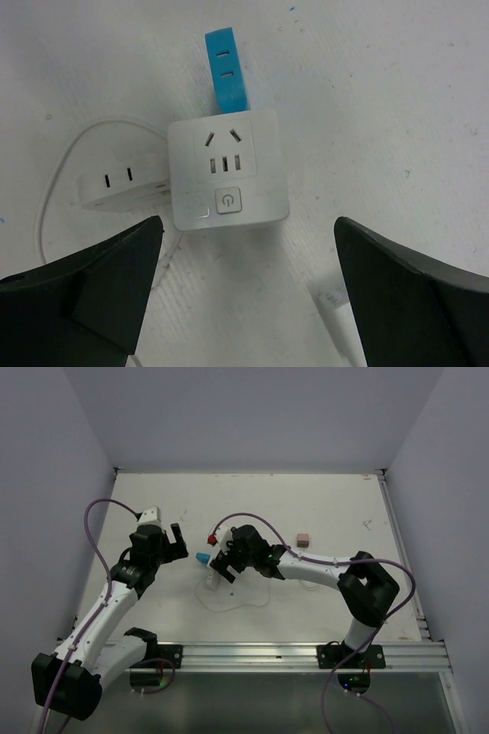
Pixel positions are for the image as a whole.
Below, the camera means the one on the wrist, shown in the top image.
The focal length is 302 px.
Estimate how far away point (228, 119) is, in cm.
15.6
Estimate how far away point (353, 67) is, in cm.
23.7
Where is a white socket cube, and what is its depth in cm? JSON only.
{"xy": [227, 170], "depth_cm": 15.2}
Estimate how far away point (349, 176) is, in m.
0.235
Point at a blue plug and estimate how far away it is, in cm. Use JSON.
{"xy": [227, 69], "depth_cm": 16.2}
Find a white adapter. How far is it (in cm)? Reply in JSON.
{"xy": [122, 183], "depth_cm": 15.8}
